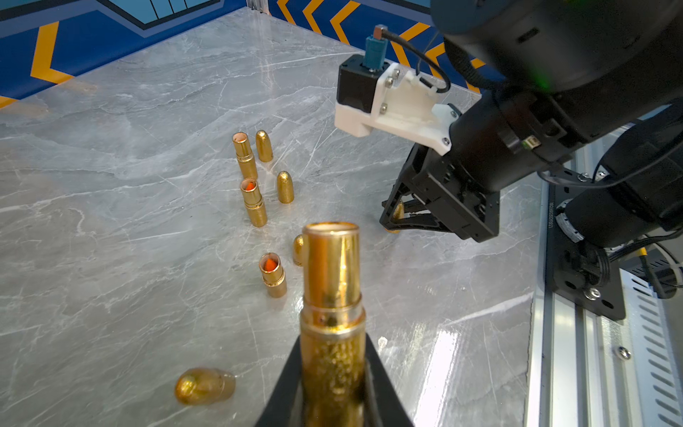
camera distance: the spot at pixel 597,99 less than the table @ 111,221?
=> yes
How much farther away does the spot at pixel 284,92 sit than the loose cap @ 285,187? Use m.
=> 0.140 m
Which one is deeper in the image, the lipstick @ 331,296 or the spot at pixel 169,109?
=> the spot at pixel 169,109
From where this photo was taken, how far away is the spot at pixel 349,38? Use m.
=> 0.595 m
